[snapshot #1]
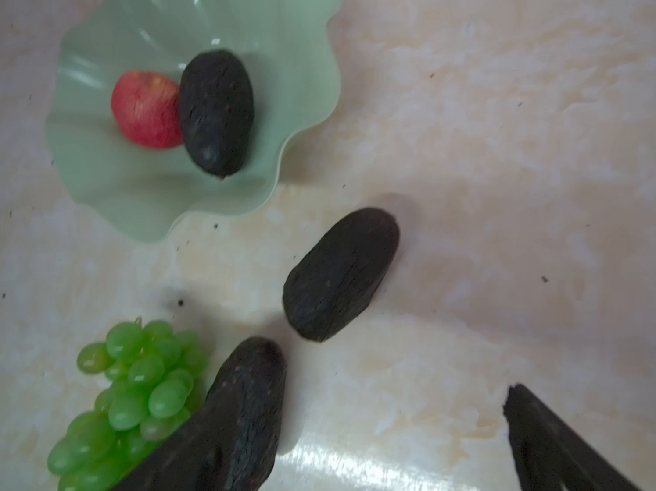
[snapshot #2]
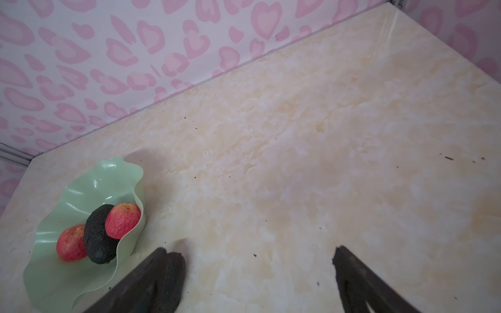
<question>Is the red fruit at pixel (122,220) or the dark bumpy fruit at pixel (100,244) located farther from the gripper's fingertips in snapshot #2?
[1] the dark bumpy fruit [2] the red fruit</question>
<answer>1</answer>
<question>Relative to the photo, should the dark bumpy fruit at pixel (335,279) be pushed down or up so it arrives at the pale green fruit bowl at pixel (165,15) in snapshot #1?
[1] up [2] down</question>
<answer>1</answer>
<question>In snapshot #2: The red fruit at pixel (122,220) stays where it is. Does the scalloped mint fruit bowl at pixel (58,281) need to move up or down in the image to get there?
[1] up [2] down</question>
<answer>1</answer>
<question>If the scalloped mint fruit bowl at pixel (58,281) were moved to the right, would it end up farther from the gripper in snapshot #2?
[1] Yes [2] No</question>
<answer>2</answer>
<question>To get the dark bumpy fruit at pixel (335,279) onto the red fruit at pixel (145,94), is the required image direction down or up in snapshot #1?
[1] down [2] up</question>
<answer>2</answer>
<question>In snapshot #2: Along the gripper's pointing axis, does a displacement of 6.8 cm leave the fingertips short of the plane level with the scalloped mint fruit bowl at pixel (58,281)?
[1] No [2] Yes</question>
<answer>2</answer>
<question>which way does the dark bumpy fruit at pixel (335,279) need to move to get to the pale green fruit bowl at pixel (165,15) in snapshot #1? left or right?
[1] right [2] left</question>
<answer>2</answer>
